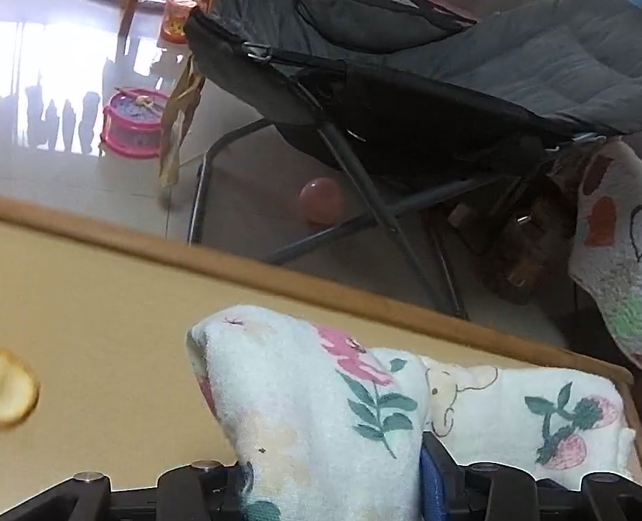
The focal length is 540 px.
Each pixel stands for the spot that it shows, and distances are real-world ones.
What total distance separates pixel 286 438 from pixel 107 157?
1.135m

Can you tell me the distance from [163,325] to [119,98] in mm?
1009

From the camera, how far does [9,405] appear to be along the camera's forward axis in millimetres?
210

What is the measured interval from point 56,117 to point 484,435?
129.6cm

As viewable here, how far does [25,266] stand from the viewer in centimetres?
27.2

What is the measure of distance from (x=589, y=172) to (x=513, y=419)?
110.1cm

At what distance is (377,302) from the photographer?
1.130 ft

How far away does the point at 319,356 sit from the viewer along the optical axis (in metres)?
0.135

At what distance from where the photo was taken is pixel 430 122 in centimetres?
67.3

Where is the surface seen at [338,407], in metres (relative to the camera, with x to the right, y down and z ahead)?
(0.004, 0.035, 0.126)

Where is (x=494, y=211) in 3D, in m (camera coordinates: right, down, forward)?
(0.431, -0.129, 1.298)

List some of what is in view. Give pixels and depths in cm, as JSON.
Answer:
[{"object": "tan wooden table", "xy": [74, 307], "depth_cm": 26.5}, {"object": "floral-print white garment", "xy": [333, 436], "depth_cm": 12.1}]

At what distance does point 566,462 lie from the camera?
14.8 cm

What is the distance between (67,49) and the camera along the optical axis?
56.33 inches

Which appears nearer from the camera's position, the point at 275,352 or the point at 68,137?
the point at 275,352

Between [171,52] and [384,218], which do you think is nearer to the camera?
[384,218]

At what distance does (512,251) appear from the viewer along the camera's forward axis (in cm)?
120.2

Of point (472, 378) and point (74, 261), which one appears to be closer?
point (472, 378)
